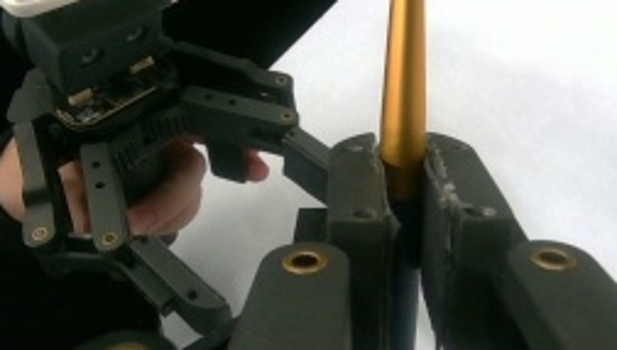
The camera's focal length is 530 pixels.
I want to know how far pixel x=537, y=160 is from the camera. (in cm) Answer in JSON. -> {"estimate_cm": 23.2}
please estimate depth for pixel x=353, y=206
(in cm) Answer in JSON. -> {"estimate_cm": 8.4}
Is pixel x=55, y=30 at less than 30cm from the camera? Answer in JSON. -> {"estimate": true}
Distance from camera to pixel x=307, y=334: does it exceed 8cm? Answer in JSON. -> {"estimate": false}
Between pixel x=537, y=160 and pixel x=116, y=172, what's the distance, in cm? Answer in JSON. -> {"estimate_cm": 17.7}
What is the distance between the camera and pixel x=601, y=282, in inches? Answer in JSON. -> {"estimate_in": 2.6}
